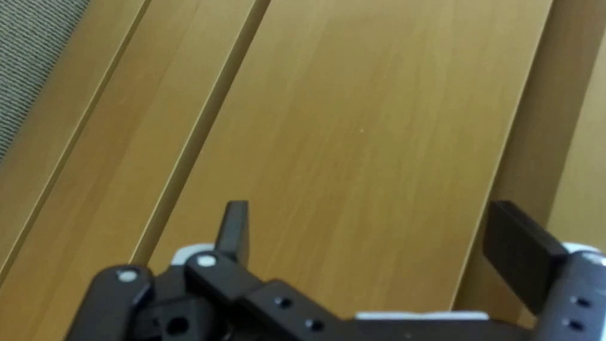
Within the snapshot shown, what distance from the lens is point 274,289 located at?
3.75 inches

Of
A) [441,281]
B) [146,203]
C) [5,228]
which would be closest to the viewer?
[441,281]

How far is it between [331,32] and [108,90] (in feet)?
0.98

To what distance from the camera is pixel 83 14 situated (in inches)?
25.63

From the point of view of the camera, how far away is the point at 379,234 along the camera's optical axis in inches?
7.93

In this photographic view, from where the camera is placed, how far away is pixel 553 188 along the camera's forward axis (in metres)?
0.17

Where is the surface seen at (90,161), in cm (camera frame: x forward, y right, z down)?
(42.2, -21.0, -0.9)

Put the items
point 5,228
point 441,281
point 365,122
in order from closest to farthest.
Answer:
point 441,281 → point 365,122 → point 5,228

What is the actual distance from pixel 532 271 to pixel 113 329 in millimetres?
116

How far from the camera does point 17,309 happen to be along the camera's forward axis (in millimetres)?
387

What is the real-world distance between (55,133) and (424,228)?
0.48m

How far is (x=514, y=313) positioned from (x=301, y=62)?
19.2cm

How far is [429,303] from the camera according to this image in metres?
0.18

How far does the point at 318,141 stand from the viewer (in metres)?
0.25

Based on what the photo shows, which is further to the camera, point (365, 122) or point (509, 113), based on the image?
point (365, 122)

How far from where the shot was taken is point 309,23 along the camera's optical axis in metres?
0.30

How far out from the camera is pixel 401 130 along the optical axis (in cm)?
21.8

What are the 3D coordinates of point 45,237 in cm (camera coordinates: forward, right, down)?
(41.4, -25.0, 6.5)

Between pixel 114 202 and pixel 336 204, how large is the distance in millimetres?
223

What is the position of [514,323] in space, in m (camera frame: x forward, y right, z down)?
(0.157, 0.073, 0.053)

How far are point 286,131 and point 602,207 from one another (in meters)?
0.16

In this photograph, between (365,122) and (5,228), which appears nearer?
(365,122)
